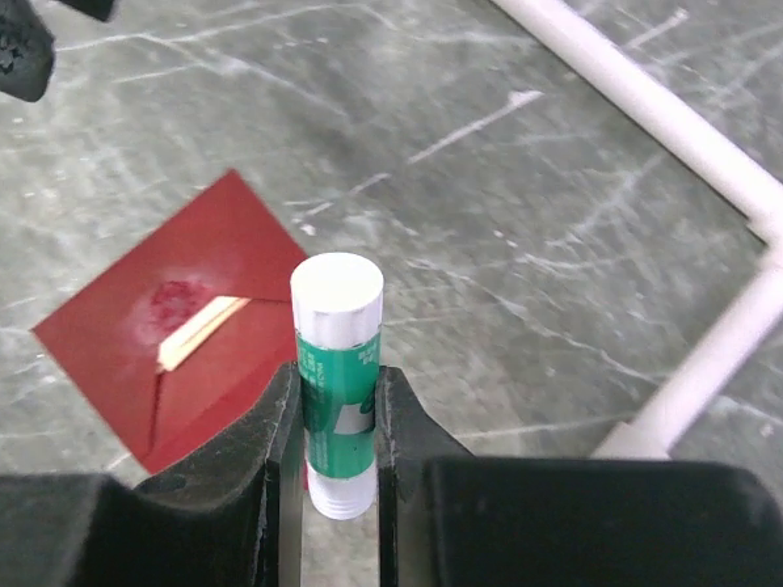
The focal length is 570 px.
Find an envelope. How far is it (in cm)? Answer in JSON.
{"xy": [219, 252], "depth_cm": 36.4}
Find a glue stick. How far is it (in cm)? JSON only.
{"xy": [335, 279], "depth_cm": 12.1}
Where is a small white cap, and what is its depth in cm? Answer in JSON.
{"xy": [342, 498], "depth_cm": 15.2}
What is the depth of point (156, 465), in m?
0.355
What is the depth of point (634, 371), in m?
0.358
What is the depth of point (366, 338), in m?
0.121
